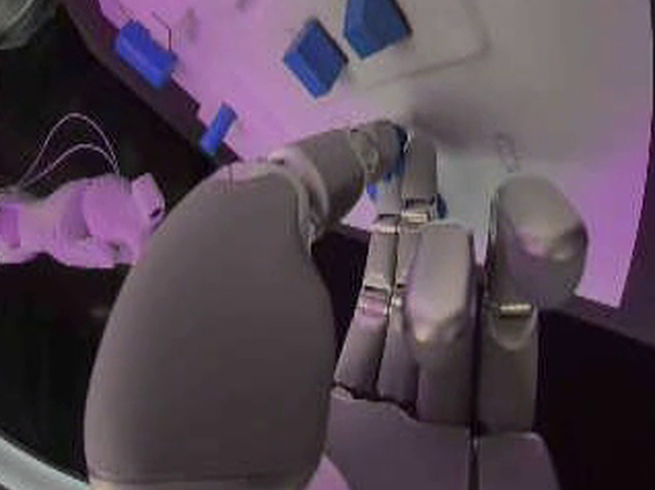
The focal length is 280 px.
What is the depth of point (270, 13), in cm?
12.0
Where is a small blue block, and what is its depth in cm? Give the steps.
Pixel: (316, 58)
Edges: (296, 35), (334, 82)
Size in pixels = sqrt((334 - 296)^2 + (82 - 35)^2) = 60 px
True size: about 2.2 cm
Depth = focal length * true size / size in pixels = 280 * 2.2 / 60 = 10.3 cm
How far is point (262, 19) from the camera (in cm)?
13.0
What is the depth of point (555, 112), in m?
0.08
